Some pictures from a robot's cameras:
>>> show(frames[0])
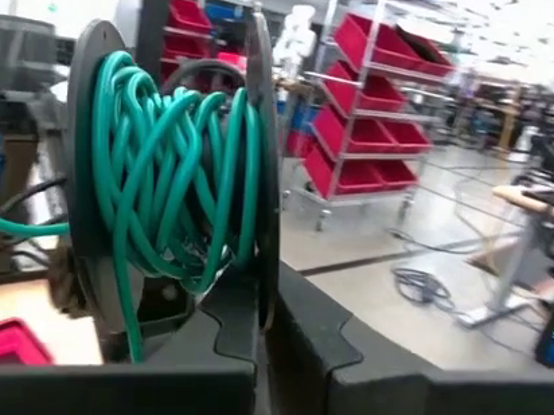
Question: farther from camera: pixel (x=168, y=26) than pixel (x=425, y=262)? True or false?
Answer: True.

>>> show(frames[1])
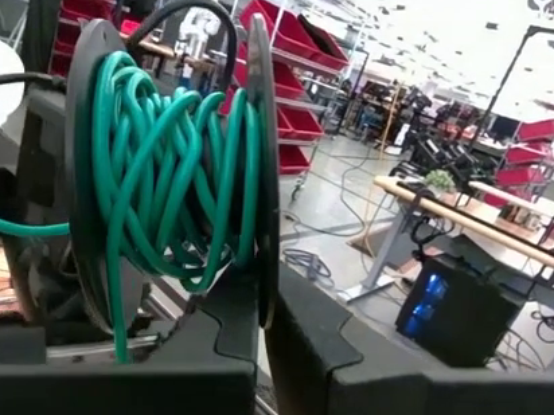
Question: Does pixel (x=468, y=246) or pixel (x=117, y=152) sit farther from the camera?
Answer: Pixel (x=468, y=246).

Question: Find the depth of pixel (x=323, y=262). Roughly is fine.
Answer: About 10ft.

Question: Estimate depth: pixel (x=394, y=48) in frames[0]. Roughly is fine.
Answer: About 11ft.

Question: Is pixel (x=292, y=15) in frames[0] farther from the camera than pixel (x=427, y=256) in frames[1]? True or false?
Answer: True.

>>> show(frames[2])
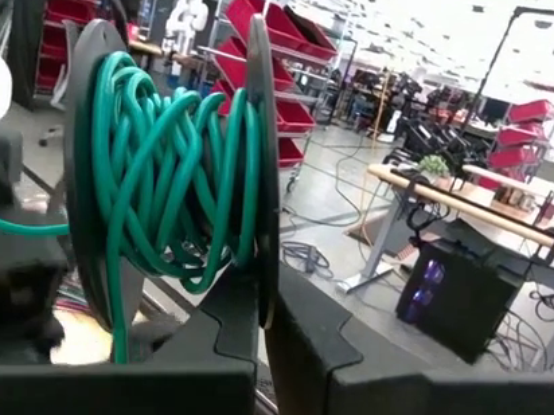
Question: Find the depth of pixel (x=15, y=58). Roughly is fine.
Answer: About 12ft.

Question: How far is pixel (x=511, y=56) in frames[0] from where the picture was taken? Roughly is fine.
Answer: About 17ft.

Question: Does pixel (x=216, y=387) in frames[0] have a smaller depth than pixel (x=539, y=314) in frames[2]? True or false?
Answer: True.

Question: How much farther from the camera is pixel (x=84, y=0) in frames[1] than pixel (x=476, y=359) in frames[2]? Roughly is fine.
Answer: 5ft.

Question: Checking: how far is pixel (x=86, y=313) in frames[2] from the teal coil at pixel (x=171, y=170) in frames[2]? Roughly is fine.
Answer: About 2ft.

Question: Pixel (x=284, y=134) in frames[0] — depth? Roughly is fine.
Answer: About 12ft.

